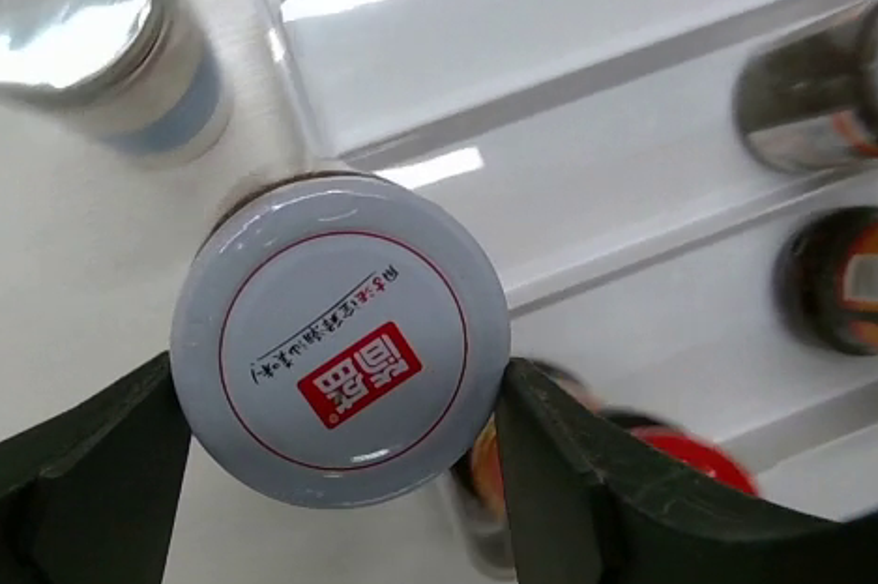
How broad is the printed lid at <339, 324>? About 0.059 metres
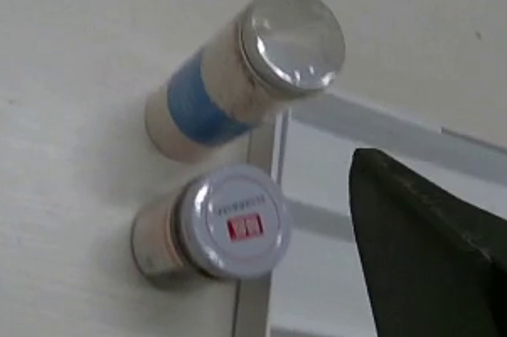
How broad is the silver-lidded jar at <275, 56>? About 0.052 metres
